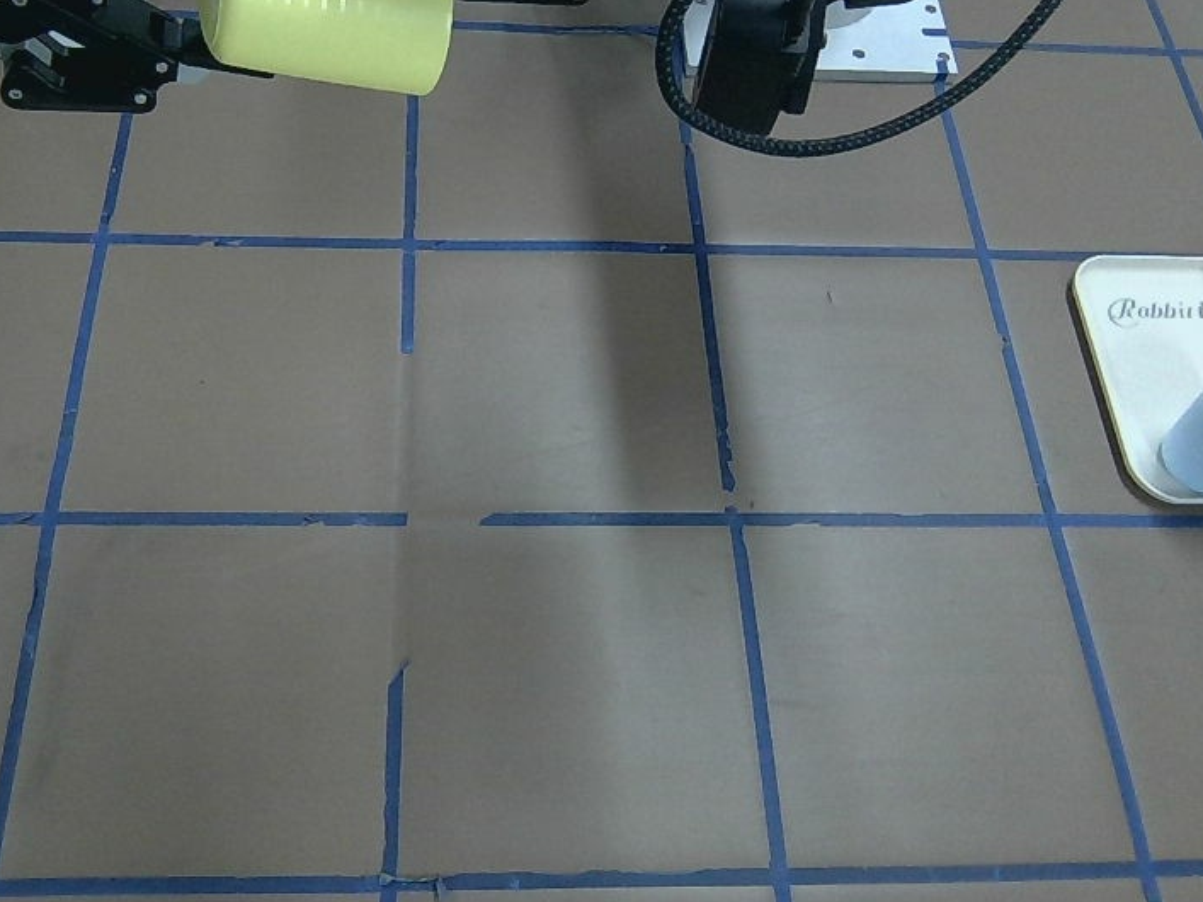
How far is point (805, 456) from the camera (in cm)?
89.6
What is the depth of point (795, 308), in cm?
95.4
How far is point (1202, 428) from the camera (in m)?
0.84
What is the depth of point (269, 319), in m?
0.93
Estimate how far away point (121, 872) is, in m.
0.73
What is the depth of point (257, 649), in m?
0.80
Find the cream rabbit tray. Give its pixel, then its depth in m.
(1157, 331), 0.954 m
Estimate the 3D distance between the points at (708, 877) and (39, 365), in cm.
59.8
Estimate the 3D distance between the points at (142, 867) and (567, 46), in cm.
75.0
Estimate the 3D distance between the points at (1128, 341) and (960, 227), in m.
0.16
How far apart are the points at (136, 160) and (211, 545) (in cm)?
35.3
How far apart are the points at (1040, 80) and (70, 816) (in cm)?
100.2
